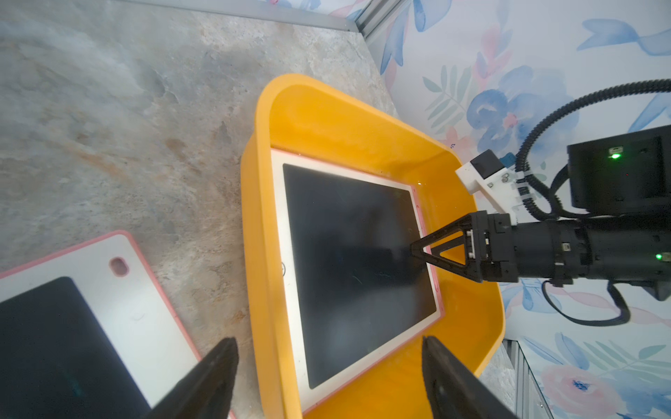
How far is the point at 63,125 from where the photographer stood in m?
0.133

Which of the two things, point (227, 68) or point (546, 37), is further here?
point (546, 37)

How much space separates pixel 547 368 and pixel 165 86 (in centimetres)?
84.4

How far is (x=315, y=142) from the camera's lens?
23.0cm

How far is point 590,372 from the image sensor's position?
49.1cm

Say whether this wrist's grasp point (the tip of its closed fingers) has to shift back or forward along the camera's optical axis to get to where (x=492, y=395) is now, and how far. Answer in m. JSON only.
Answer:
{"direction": "back", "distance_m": 0.031}

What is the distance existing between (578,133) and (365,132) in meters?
0.374

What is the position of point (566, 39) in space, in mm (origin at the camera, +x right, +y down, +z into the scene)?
(336, -233, 334)

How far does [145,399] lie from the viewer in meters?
0.125

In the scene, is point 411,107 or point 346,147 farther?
point 411,107

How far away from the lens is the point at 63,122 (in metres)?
0.133

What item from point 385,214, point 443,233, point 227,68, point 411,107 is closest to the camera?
point 227,68

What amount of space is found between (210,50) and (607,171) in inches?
14.11

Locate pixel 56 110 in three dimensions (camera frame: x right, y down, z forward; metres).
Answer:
(-0.156, -0.055, 0.133)

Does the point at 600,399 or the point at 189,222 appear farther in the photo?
the point at 600,399

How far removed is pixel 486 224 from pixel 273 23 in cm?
31.6

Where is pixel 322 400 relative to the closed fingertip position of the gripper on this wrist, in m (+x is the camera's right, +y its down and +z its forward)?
(-0.006, 0.090, 0.093)

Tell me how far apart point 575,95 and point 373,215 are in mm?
360

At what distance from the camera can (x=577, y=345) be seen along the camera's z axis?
48.4 cm

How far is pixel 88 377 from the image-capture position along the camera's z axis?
0.373ft

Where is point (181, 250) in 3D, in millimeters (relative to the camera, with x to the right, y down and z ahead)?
(-99, 23, 156)

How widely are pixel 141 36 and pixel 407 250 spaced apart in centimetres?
33.2

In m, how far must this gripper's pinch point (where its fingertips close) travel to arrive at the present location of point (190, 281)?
0.111

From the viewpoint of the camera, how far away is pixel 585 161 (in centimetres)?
20.9

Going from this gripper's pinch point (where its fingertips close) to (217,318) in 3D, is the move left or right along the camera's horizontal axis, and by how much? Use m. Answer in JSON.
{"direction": "left", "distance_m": 0.077}

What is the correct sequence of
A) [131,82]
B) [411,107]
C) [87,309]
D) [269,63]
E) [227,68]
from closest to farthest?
1. [87,309]
2. [131,82]
3. [227,68]
4. [269,63]
5. [411,107]

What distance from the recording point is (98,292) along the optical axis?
123mm
